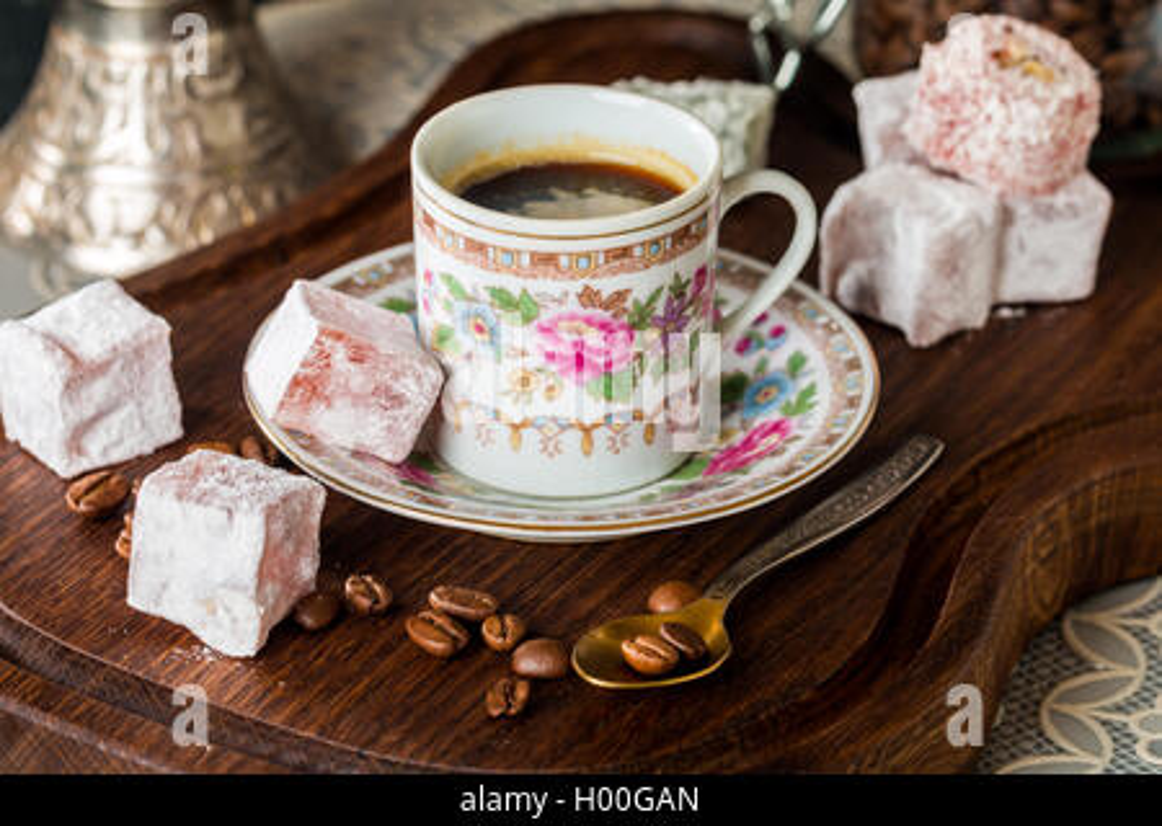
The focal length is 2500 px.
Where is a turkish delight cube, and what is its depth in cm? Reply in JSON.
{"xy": [223, 548], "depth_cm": 42.9}
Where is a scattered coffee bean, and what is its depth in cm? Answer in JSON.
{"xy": [463, 602], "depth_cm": 44.0}
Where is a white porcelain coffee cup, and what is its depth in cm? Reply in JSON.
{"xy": [577, 287], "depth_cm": 44.9}
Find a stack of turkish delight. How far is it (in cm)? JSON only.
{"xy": [969, 184], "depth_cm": 52.4}
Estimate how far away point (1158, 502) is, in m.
0.48
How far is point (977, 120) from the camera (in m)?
0.51
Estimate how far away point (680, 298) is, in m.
0.46
